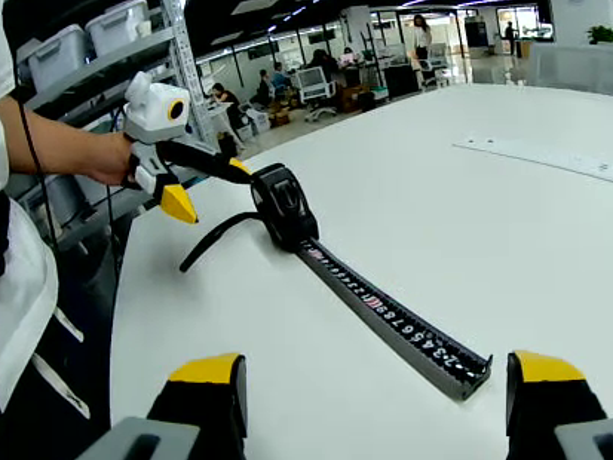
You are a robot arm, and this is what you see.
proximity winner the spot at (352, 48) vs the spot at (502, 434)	the spot at (502, 434)
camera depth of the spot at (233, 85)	534.0 centimeters
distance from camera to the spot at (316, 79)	437.2 centimeters
